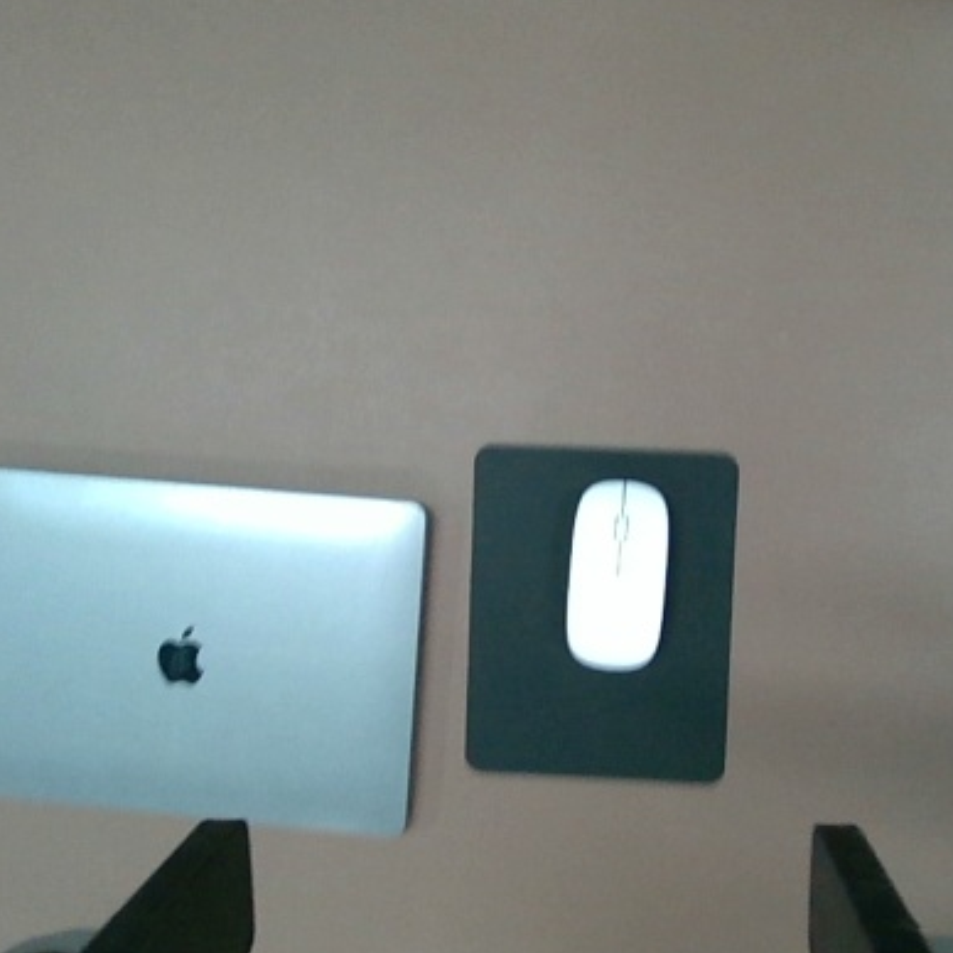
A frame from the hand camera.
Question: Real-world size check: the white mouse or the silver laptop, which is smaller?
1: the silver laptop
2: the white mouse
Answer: 2: the white mouse

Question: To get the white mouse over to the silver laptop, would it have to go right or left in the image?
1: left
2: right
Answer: 1: left

